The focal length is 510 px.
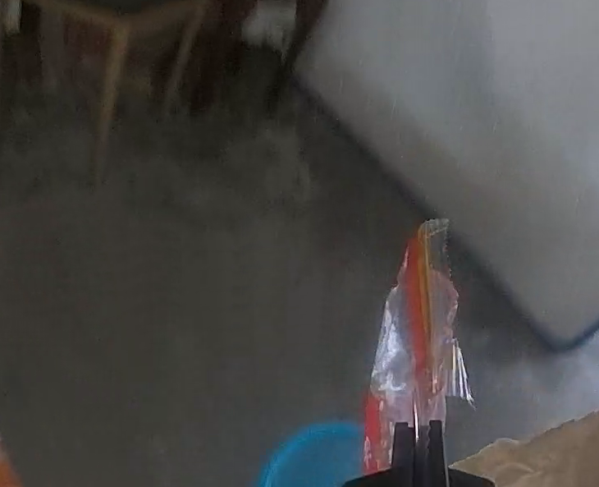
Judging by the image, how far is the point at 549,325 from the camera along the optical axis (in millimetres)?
1226

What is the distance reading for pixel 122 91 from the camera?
1.358 m

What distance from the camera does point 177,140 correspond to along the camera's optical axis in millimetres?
1275

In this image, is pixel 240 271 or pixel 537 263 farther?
pixel 537 263

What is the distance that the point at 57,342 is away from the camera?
0.768 metres

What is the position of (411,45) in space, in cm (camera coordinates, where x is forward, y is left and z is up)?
(140.1, -30.3, 59.6)

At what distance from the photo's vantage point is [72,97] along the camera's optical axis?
4.171ft

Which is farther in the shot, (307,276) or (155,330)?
(307,276)

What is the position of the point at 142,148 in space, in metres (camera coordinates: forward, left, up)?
(1.208, 0.398, 0.241)

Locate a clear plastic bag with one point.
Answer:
(418, 334)

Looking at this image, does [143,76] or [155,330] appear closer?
[155,330]

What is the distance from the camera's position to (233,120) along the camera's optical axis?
1.434 metres

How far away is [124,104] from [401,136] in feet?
2.657

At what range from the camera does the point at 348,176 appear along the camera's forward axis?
56.14 inches

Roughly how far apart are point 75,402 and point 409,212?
1015 millimetres

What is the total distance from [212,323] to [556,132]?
3.046 feet

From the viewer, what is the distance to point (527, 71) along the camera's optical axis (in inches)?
45.70

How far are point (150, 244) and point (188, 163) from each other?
302mm
